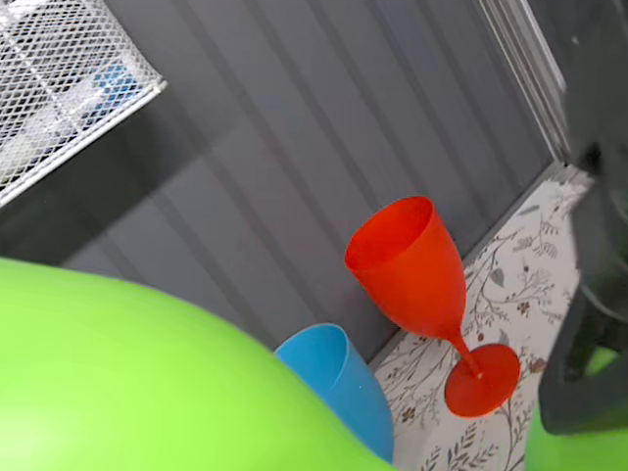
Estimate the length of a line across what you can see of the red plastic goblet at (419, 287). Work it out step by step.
Physical span ≈ 18.6 cm
Edges: (377, 212), (490, 411)
Apparent span = sqrt((490 - 377)^2 + (411 - 212)^2) = 229 px
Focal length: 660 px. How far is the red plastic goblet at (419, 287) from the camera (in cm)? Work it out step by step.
Depth = focal length * physical span / apparent span = 660 * 18.6 / 229 = 53.6 cm
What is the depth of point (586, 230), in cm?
10.7
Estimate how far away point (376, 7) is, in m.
0.708
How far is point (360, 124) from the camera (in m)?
0.707
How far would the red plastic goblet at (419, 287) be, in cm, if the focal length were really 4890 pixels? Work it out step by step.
Depth = focal length * physical span / apparent span = 4890 * 18.6 / 229 = 397.2 cm
